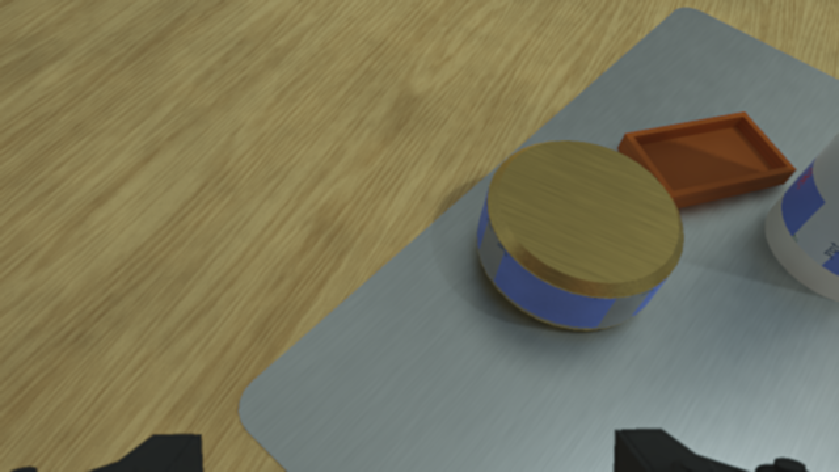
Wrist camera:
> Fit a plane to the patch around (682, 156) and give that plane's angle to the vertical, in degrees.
90
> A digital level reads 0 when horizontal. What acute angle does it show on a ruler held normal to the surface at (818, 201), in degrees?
0
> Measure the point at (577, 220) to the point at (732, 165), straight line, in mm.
131
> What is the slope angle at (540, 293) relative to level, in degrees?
90
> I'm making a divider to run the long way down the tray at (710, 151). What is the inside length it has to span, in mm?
72
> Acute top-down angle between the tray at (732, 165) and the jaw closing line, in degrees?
18
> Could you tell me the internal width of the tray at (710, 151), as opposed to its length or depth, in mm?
39
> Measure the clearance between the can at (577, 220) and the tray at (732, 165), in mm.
18
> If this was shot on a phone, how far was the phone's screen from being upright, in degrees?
53
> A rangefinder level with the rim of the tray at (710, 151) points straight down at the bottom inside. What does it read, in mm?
8
